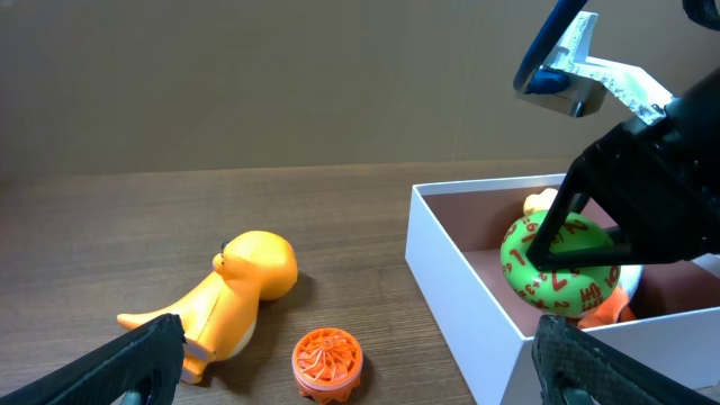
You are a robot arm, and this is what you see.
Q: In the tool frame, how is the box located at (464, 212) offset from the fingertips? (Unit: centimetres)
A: Right 10.9 centimetres, down 10.7 centimetres and forward 27.4 centimetres.
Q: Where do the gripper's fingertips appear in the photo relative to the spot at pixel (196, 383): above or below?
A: Above.
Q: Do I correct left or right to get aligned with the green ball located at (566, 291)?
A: Right.
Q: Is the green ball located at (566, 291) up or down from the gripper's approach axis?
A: Down.
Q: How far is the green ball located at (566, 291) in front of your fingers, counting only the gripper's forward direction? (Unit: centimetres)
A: Around 11.5 centimetres.
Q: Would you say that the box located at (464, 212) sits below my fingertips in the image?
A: No.
